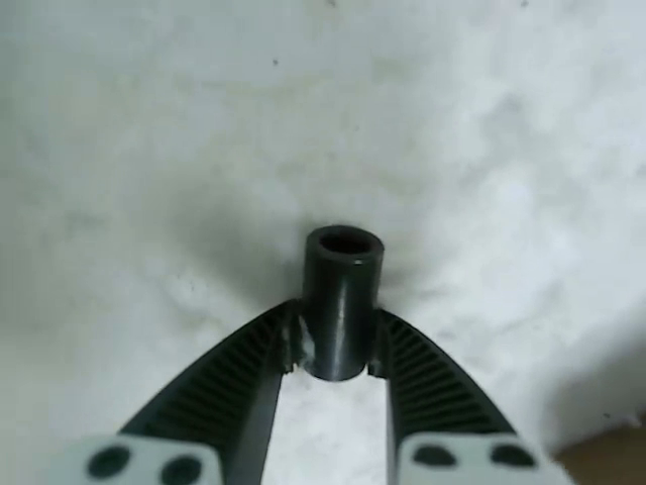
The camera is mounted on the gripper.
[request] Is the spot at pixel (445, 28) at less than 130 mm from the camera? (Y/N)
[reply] Y
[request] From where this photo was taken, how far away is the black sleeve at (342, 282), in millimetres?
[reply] 97 mm
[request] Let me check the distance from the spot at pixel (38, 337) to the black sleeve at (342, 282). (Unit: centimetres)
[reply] 8.6 cm
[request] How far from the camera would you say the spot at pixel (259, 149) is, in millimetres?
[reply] 97 mm
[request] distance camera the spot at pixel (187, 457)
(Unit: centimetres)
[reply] 7.4 cm
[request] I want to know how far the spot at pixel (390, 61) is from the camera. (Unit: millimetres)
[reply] 88 mm
